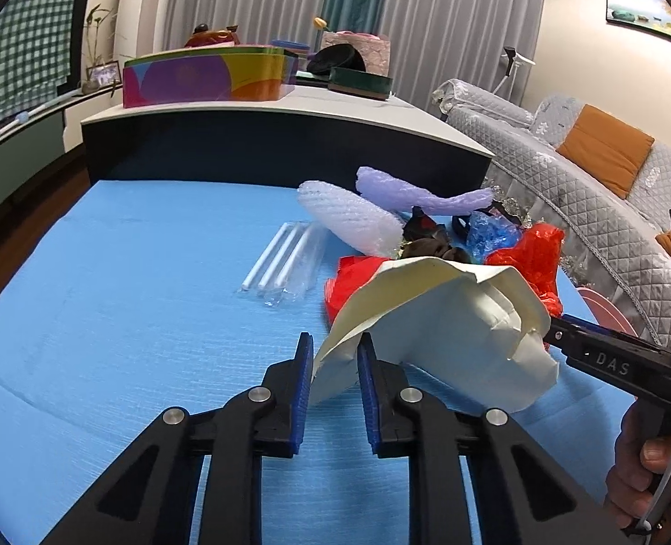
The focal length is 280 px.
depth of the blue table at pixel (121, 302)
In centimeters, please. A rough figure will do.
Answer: Its depth is about 17 centimeters.
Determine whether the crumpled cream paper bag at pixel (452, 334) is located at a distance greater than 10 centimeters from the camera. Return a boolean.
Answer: true
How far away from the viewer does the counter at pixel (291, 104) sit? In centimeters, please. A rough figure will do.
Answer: Somewhere near 30 centimeters.
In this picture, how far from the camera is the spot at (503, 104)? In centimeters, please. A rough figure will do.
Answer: 135 centimeters, roughly.
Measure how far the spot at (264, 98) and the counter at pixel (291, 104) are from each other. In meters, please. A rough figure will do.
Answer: approx 0.04 meters
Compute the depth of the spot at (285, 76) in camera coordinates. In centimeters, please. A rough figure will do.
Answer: Depth: 33 centimeters.
